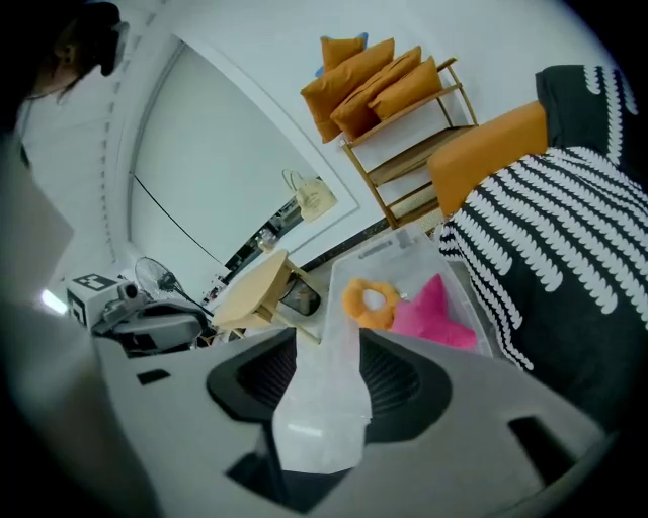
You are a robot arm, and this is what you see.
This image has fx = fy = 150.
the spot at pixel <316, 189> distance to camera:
106.5 cm
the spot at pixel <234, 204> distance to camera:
129.0 cm
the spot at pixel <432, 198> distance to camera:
91.3 cm
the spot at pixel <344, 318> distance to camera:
60.3 cm
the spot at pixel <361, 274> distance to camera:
77.0 cm
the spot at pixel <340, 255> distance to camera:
132.9 cm
